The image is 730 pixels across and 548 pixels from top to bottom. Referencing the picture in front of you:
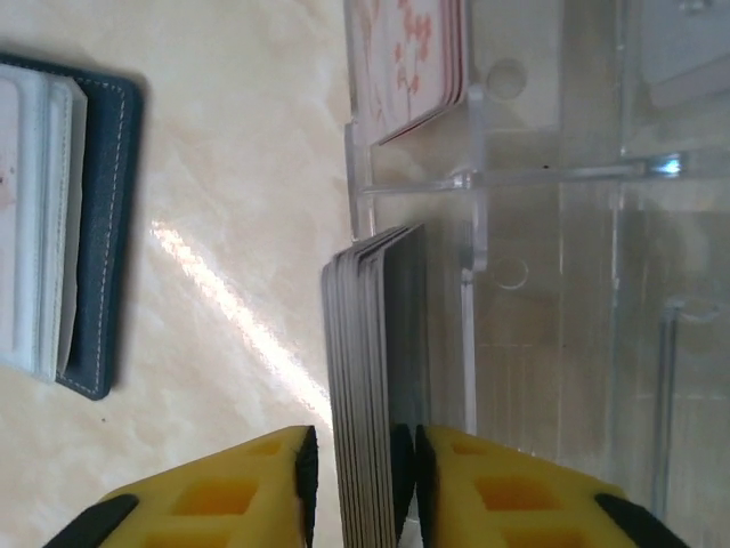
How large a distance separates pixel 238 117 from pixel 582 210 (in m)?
0.094

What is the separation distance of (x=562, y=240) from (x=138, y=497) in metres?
0.101

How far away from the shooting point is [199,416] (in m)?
0.149

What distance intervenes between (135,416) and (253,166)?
9.8 cm

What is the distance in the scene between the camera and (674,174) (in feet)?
0.329

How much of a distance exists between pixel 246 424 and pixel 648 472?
4.53 inches

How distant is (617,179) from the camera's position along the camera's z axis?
0.104 meters

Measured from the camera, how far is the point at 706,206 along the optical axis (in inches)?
3.93

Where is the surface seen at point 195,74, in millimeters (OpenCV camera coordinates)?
(-48, -58, 126)

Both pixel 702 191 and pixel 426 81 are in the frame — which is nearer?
pixel 426 81

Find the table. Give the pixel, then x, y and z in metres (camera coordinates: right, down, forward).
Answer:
(205, 148), at (-0.046, -0.038, 0.130)

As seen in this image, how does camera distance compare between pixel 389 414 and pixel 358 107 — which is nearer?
pixel 389 414

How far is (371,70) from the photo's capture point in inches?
4.22

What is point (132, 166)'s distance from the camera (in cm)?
13.6

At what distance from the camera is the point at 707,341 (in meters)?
0.105

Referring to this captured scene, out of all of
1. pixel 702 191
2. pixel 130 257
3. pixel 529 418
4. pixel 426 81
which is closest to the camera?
pixel 426 81

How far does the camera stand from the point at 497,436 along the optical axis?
0.123 meters

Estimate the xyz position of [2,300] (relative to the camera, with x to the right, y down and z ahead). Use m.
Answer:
(-0.118, 0.007, 0.145)
